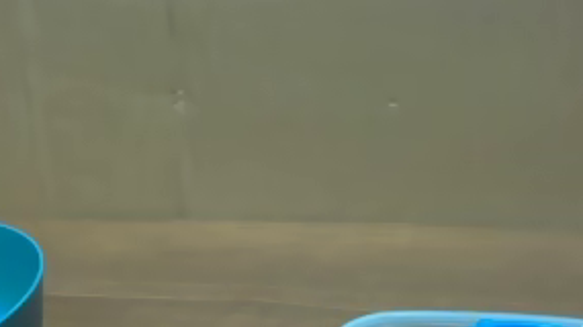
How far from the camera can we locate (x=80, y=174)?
2.116 ft

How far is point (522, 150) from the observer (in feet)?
1.96

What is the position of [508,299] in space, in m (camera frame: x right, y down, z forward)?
(0.159, 0.101, 0.496)

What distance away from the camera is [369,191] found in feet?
2.04

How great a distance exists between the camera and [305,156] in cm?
61.8

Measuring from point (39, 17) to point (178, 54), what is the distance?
13.2 cm

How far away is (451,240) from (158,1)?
1.081 ft

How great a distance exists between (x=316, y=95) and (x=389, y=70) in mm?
66

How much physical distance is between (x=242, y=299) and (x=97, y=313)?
0.360 feet

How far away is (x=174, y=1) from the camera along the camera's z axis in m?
0.59

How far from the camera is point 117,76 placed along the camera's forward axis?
0.61 metres

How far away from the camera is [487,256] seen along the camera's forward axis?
1.842ft

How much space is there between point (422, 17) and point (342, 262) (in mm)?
212

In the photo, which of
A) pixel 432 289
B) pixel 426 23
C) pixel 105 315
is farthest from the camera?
pixel 426 23

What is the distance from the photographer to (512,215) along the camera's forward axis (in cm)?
61.6

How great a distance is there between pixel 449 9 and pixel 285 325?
29.2cm

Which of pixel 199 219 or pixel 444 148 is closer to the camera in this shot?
pixel 444 148

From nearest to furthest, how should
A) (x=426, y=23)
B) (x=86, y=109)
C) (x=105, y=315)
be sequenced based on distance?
(x=105, y=315)
(x=426, y=23)
(x=86, y=109)

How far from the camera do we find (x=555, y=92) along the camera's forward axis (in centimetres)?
58.1

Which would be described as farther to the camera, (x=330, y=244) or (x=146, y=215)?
(x=146, y=215)

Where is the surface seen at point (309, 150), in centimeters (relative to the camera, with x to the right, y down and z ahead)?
(1.6, -1.1, 61.6)

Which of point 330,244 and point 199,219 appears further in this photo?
point 199,219

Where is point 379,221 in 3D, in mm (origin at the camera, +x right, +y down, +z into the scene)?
(81, 56, 631)
